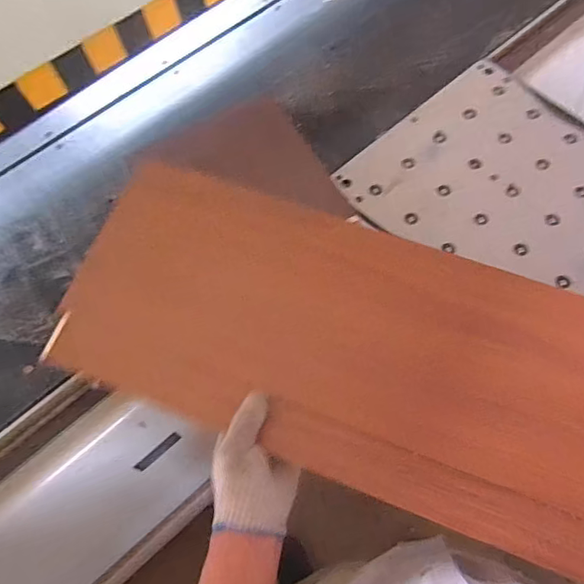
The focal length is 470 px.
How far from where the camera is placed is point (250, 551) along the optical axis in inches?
16.80

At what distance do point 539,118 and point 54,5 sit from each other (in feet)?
2.335

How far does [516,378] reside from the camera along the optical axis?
0.440 metres

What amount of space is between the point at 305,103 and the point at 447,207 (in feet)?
1.041

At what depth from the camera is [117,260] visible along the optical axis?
57.4 centimetres

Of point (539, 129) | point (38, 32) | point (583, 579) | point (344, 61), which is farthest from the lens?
point (344, 61)

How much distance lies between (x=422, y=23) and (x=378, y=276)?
2.004 feet

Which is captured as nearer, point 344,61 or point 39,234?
point 39,234

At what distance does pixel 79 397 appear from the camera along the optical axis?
692 millimetres

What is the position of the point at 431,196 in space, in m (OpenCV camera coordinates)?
(0.224, -0.145, 0.747)

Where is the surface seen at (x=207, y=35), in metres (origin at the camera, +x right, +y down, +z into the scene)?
(-0.147, -0.470, 0.978)

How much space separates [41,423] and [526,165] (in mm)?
814

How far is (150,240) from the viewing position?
0.570 metres

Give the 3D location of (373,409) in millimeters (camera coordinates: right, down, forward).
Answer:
(84, 121, 463)

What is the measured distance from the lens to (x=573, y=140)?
2.517 feet

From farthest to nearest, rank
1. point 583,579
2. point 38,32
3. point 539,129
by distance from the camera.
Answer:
point 539,129, point 38,32, point 583,579

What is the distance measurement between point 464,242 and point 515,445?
0.360 meters

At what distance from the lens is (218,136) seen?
800 mm

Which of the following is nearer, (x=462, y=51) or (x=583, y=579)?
(x=583, y=579)

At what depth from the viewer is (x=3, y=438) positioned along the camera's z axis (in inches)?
25.21

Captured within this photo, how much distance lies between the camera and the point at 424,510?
0.420m

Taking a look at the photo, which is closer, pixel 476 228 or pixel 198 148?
pixel 476 228

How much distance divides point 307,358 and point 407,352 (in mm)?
106
